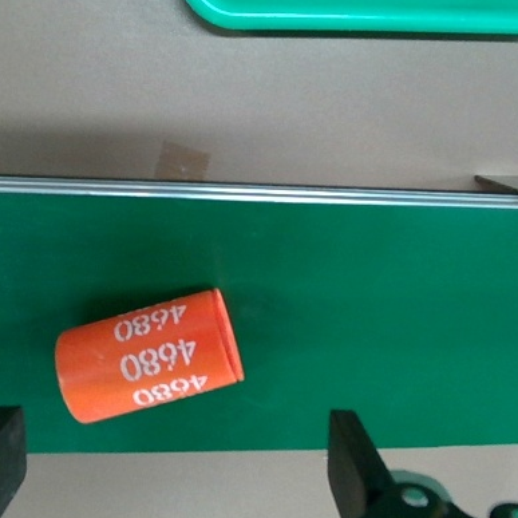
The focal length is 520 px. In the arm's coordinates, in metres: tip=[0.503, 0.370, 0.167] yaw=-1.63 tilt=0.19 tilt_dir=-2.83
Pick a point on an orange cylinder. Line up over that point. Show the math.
Orange cylinder: pixel (149, 355)
Spot straight below the gripper: (179, 319)
Offset right in the image ≈ -0.014 m
Offset up in the image ≈ -0.014 m
Image right, in the arm's axes = (cos(yaw), sin(yaw)) = (cos(-1.63), sin(-1.63)) = (-0.059, -0.998)
Image up, in the arm's axes = (-sin(yaw), cos(yaw)) = (0.998, -0.059)
Move = offset right × image right + offset up × image up = -0.014 × (-0.059, -0.998) + (-0.014) × (0.998, -0.059) = (-0.013, 0.015) m
Goal = tip + move = (0.503, 0.370) + (-0.013, 0.015) = (0.490, 0.385) m
Distance to move = √((-0.013)² + 0.015²) = 0.01985 m
Lined up to begin with (within 0.02 m)? 0.01985 < 0.02, so yes
